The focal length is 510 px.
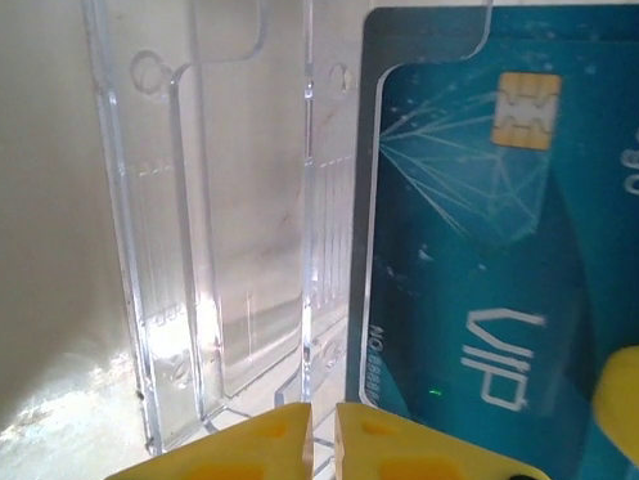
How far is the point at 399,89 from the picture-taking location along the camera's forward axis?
9.3cm

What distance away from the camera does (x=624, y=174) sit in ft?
0.27

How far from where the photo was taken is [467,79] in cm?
8.8

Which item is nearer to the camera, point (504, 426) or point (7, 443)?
point (7, 443)

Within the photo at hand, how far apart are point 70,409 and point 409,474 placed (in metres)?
0.06

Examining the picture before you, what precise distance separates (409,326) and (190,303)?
0.05 metres

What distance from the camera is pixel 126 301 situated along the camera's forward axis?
0.10 metres

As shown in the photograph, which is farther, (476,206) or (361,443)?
(476,206)

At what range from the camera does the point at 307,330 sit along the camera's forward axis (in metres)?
0.16

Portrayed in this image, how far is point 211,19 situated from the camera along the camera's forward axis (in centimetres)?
9.9

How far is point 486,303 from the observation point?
100 mm

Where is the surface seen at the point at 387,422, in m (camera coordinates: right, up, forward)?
(0.011, -0.029, 0.081)

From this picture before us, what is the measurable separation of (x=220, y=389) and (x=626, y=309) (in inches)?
3.68

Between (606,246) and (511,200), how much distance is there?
0.69 inches

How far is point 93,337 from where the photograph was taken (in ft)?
0.31

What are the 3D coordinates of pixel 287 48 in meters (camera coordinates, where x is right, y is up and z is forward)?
(-0.008, 0.045, 0.119)

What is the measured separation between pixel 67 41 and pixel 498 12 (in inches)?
2.72

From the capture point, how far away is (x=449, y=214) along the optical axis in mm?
97

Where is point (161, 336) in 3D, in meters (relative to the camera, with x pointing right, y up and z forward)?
(-0.034, -0.021, 0.108)
